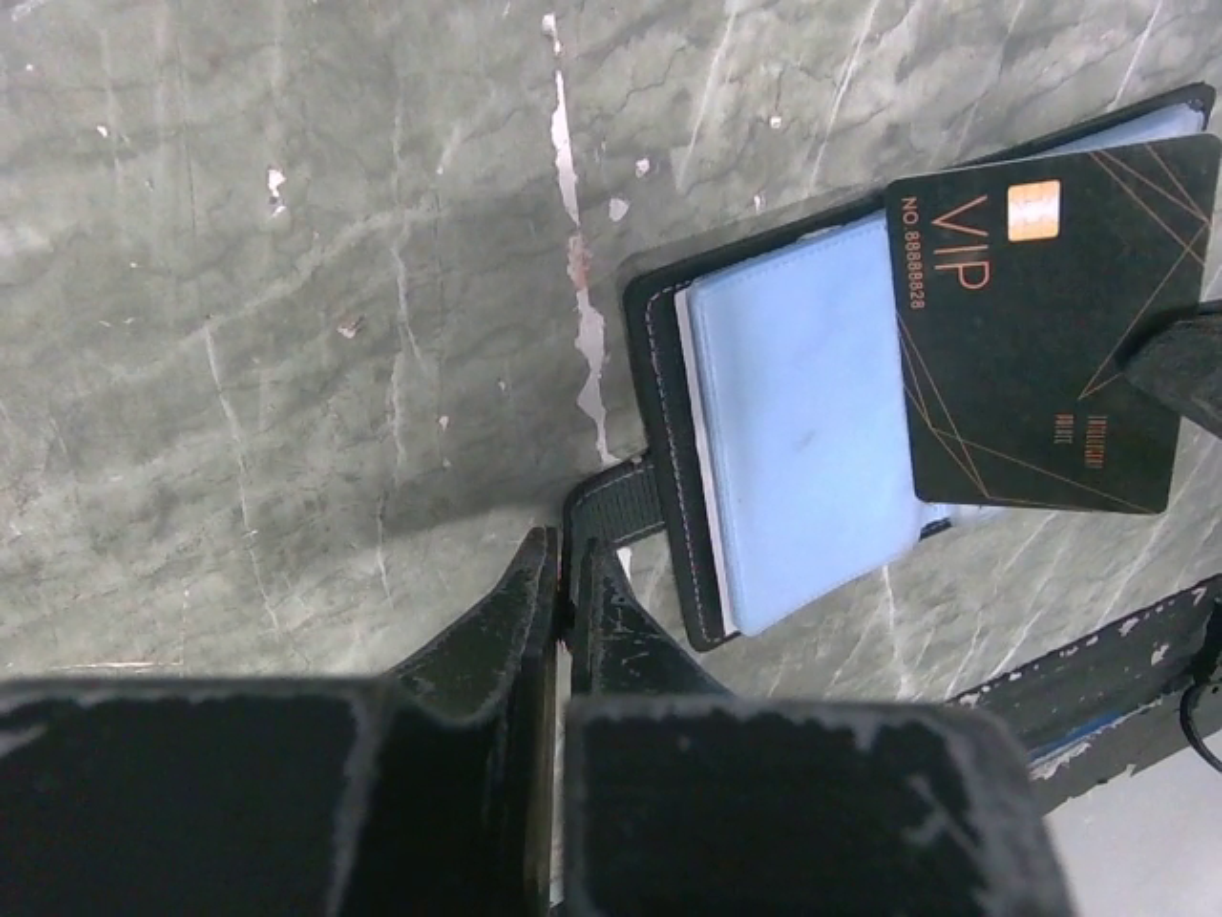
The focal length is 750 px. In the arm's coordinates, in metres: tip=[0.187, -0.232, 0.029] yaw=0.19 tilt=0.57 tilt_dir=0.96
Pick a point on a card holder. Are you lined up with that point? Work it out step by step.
Card holder: at (753, 524)
Where the gripper would land: (580, 511)
Gap right in the picture ≈ 0.038 m
Gap up in the picture ≈ -0.008 m
Picture right, in the arm's axes = (cos(yaw), sin(yaw)) = (cos(0.19), sin(0.19)) = (0.982, 0.189)
Picture up, in the arm's axes = (-sin(yaw), cos(yaw)) = (-0.189, 0.982)
Move = gap right × picture right + gap up × picture up = 0.038 × (0.982, 0.189) + (-0.008) × (-0.189, 0.982) = (0.039, -0.001) m
New position = tip + move = (0.187, -0.232) + (0.039, -0.001) = (0.226, -0.233) m
Length of the move = √(0.039² + (-0.001)²) = 0.039 m
Lined up (within 0.02 m)? 0.039 ≥ 0.02, so no
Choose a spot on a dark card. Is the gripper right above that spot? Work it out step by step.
Dark card: at (1037, 266)
Where the gripper would land: (580, 511)
Gap right in the picture ≈ 0.088 m
Gap up in the picture ≈ 0.050 m
Picture right, in the arm's axes = (cos(yaw), sin(yaw)) = (cos(0.19), sin(0.19)) = (0.982, 0.189)
Picture up, in the arm's axes = (-sin(yaw), cos(yaw)) = (-0.189, 0.982)
Move = gap right × picture right + gap up × picture up = 0.088 × (0.982, 0.189) + 0.050 × (-0.189, 0.982) = (0.077, 0.066) m
New position = tip + move = (0.187, -0.232) + (0.077, 0.066) = (0.264, -0.166) m
Length of the move = √(0.077² + 0.066²) = 0.101 m
Lined up (within 0.02 m)? 0.101 ≥ 0.02, so no
